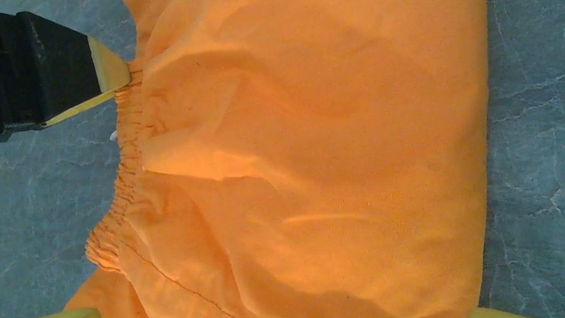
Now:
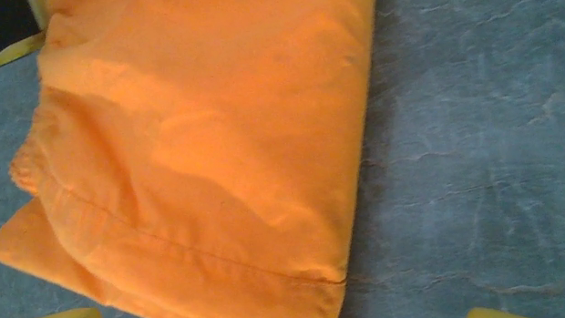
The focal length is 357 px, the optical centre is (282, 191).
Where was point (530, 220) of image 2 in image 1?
[542, 301]
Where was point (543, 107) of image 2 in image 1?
[553, 201]
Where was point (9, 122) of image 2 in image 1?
[50, 162]
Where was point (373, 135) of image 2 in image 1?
hidden
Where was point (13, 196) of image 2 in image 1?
[49, 231]
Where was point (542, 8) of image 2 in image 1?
[550, 117]
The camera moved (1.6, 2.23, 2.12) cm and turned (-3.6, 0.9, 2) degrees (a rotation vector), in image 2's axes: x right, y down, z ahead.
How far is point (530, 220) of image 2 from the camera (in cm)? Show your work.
Match in image 1: (542, 301)
Lens distortion: small
With the camera's turn undone = (542, 301) rotated by (3.6, -0.9, -2) degrees = (533, 267)
Shift in y = 267 - 220 = 47 px
Pixels from centre = 267 - 191 = 76 px
Depth = (focal length * move down - pixels from centre * move ahead) / shift = (357 * 2.23 - 76 * 2.12) / 47 = (796.11 - 161.12) / 47 = 634.99 / 47 = 13.5 cm
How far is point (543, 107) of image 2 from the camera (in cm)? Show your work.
Match in image 1: (553, 201)
Lens distortion: small
With the camera's turn undone = (553, 201) rotated by (3.6, -0.9, -2) degrees = (544, 169)
Shift in y = 169 - 107 = 62 px
Pixels from centre = 169 - 191 = -22 px
Depth = (focal length * move down - pixels from centre * move ahead) / shift = (357 * 2.23 - (-22) * 2.12) / 62 = (796.11 - (-46.64)) / 62 = 842.75 / 62 = 13.6 cm
